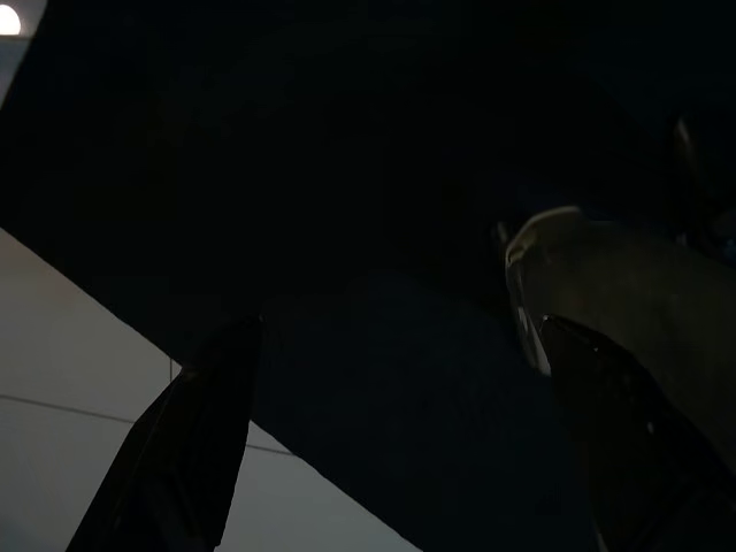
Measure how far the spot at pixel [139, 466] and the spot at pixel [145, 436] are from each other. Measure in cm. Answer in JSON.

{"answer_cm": 0.6}

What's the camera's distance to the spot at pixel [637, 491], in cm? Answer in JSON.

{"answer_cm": 7.1}

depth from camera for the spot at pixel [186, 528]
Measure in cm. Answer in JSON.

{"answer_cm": 7.1}

